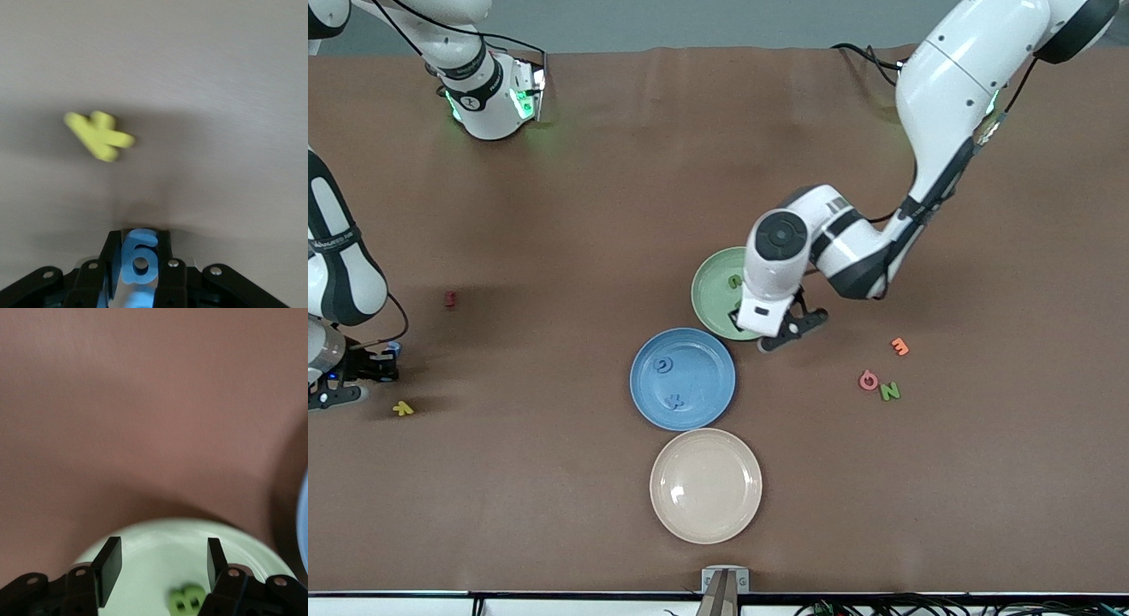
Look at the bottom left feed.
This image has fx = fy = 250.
Query: How far forward is the green letter at pixel (186, 600), measured from the fingertips along where the gripper points?
Result: 2.6 centimetres
Query: For alignment with the green letter at pixel (186, 600), how much vertical motion in the tool frame does the gripper need?
Result: down 4.7 centimetres
Query: left/right distance from the fingertips to the green letter at pixel (186, 600)
Result: right 1.6 centimetres
